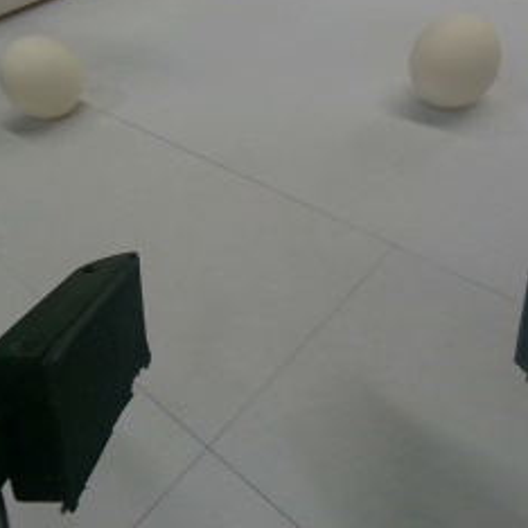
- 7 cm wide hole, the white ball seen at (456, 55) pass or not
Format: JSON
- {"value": true}
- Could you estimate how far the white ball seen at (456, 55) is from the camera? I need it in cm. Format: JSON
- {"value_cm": 20.6}
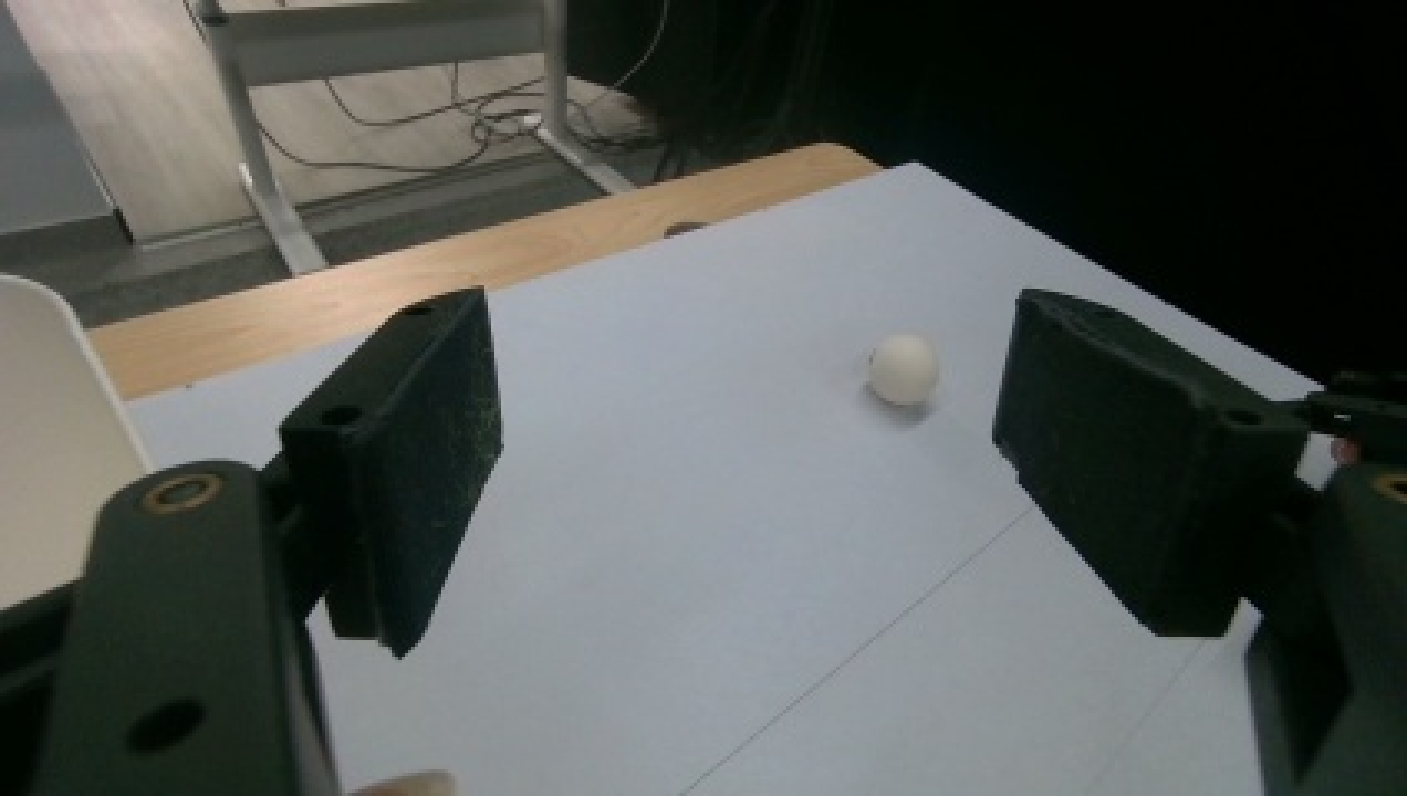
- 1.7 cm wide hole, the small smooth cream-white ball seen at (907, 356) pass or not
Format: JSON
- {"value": false}
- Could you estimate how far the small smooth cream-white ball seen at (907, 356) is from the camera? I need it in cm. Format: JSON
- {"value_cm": 39.5}
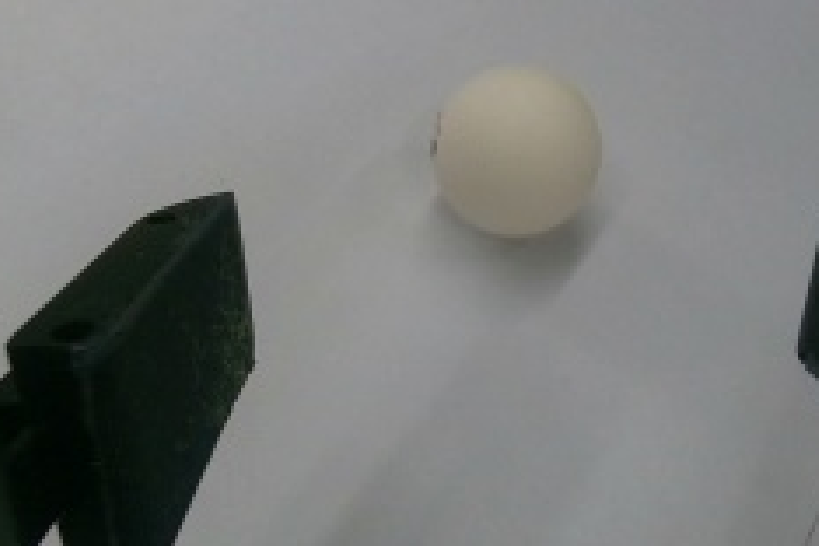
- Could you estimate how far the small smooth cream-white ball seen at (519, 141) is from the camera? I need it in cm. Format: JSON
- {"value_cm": 16.0}
